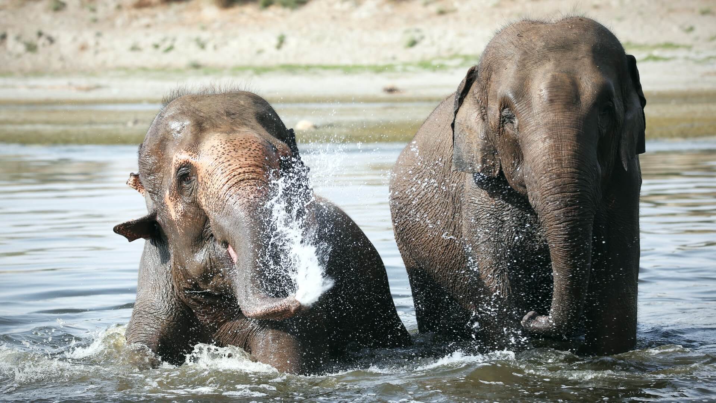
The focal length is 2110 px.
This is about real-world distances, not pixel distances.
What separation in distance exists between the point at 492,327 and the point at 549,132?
2.37 m

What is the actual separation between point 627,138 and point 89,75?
62.0m

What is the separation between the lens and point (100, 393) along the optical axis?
1090cm

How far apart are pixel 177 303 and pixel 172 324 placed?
0.17m

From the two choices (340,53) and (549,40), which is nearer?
(549,40)

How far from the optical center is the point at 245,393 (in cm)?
1073

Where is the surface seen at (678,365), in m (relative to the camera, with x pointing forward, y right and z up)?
(12.00, 1.83, -0.93)

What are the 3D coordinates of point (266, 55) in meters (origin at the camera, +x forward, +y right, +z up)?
(71.50, -3.10, 4.96)

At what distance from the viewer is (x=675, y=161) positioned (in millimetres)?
31062

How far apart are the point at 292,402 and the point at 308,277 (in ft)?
2.03

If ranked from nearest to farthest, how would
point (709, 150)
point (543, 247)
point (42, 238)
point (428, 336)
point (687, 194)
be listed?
point (543, 247), point (428, 336), point (42, 238), point (687, 194), point (709, 150)

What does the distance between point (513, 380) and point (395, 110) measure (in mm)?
38595

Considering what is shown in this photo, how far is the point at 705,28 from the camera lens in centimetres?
6550

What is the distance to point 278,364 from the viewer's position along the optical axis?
10.8m

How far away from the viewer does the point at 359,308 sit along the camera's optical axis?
12578 mm

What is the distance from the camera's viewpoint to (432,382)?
11.3 m

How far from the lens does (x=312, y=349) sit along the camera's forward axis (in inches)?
437

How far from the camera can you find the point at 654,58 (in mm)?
59531

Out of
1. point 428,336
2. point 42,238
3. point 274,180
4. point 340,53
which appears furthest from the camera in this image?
point 340,53

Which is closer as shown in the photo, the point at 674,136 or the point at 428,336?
the point at 428,336

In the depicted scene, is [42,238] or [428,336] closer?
[428,336]

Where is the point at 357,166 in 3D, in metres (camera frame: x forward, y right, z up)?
(30.66, -0.01, 0.51)

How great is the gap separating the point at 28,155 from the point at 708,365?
1006 inches
